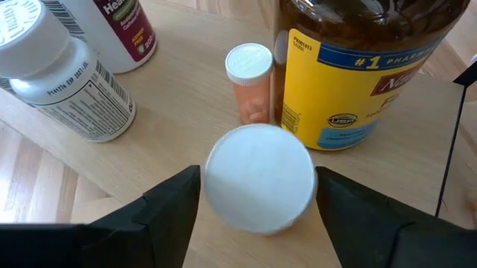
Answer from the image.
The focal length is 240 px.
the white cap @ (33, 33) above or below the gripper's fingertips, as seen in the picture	Above.
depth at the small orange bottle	5.5 in.
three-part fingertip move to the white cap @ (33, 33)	5.0 in to the left, then 2.5 in up, then 1.9 in forward.
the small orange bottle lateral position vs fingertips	0.2 in to the left.
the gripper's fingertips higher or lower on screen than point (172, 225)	Higher.
